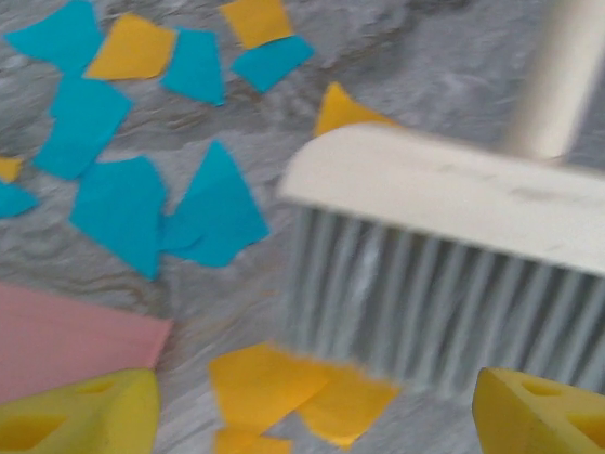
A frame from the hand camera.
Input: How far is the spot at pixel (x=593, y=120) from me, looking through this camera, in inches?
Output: The spot at pixel (x=593, y=120) sits about 11.6 inches away.
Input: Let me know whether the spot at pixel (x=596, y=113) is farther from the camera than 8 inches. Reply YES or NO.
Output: YES
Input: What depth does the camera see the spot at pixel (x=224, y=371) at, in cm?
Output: Around 24.3 centimeters.
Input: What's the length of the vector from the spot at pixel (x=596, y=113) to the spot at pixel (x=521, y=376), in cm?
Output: The distance is about 29.4 centimeters.
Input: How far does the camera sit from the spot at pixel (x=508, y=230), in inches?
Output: Around 5.3 inches.
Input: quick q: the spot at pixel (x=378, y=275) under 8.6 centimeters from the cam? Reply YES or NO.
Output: NO
